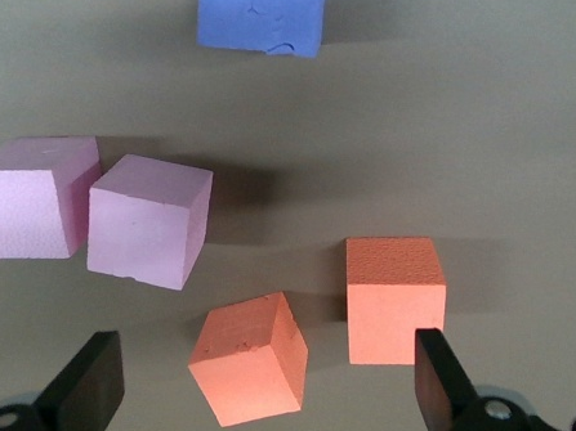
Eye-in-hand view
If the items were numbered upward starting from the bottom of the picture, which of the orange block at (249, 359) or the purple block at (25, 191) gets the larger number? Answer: The purple block.
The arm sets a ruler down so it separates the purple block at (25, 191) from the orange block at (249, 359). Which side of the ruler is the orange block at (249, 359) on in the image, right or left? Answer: Right.
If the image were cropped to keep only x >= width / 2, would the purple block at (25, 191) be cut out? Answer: Yes.
